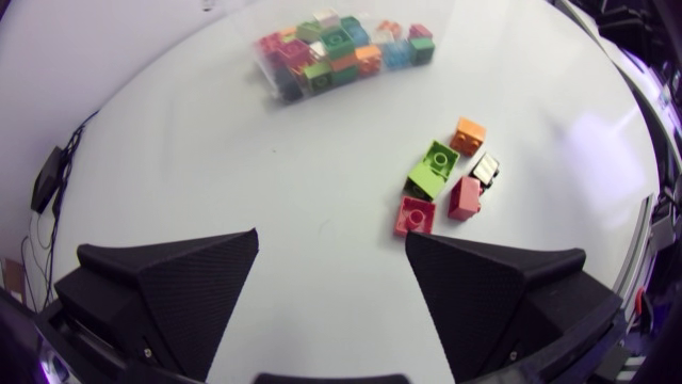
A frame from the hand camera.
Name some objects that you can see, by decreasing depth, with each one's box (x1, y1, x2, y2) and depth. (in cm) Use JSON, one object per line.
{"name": "lime green toy brick", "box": [332, 65, 358, 85], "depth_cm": 28.3}
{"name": "lime green toy brick", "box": [409, 37, 435, 65], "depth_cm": 27.1}
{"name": "blue toy brick", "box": [381, 41, 411, 69], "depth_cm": 27.0}
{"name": "lime green toy brick", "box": [304, 62, 332, 93], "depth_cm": 26.9}
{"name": "orange toy brick", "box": [356, 45, 381, 76], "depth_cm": 26.4}
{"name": "red toy brick", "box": [408, 25, 433, 39], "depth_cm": 24.1}
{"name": "blue toy brick", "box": [344, 25, 370, 47], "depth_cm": 23.0}
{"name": "orange toy brick", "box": [377, 20, 402, 38], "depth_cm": 22.9}
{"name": "lime green toy brick", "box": [320, 28, 355, 60], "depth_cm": 22.8}
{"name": "red toy brick", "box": [279, 38, 311, 67], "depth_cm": 22.7}
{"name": "clear plastic container", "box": [231, 0, 454, 102], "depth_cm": 22.3}
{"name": "lime green toy brick", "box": [422, 141, 459, 180], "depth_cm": 22.2}
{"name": "orange toy brick", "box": [450, 117, 486, 157], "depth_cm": 21.2}
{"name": "lime green toy brick", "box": [340, 16, 360, 29], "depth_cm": 20.7}
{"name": "red toy brick", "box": [258, 32, 283, 68], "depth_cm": 20.5}
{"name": "lime green toy brick", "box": [295, 21, 323, 43], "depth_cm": 20.4}
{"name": "red toy brick", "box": [394, 196, 436, 237], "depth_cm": 19.9}
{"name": "lime green toy brick", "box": [404, 162, 445, 202], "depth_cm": 19.8}
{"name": "white toy brick", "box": [313, 9, 340, 28], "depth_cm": 19.4}
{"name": "red toy brick", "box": [448, 176, 483, 221], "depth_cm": 18.8}

